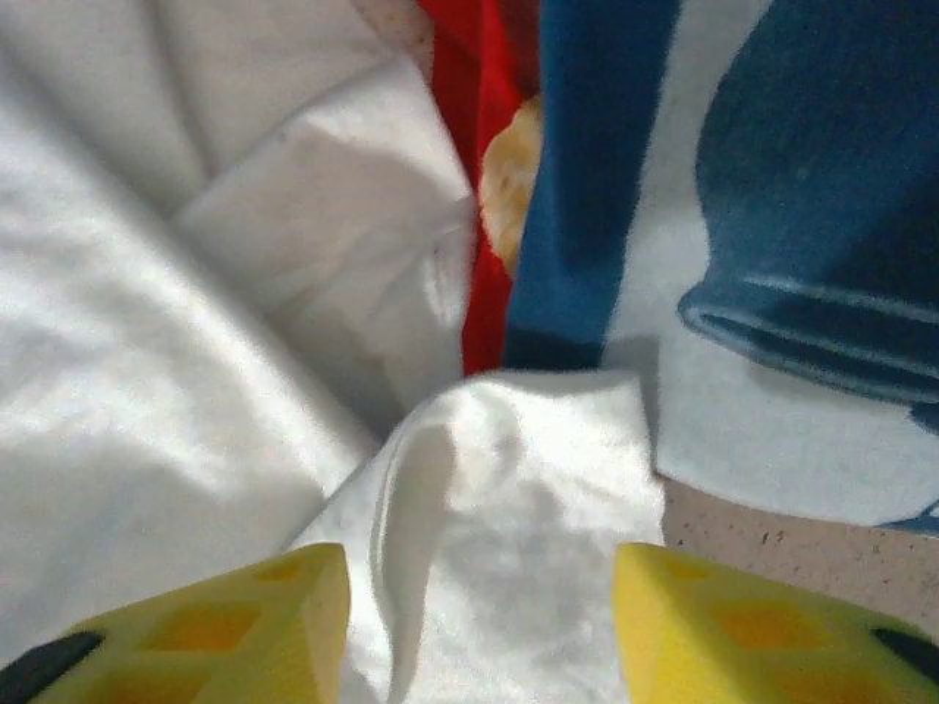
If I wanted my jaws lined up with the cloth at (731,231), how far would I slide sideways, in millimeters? 38 mm to the right, more or less.
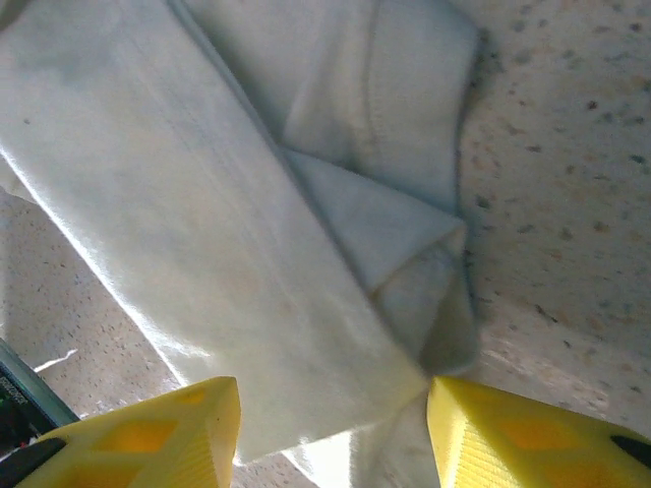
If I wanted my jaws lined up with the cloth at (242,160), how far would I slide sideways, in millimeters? 25 mm to the left, more or less.
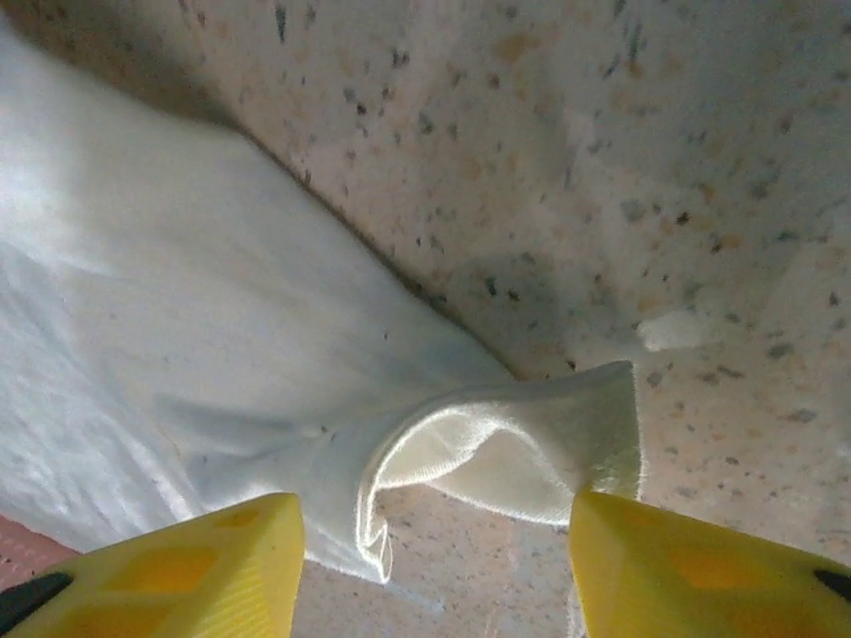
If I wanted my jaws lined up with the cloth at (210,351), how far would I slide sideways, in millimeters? 62 mm to the left, more or less.
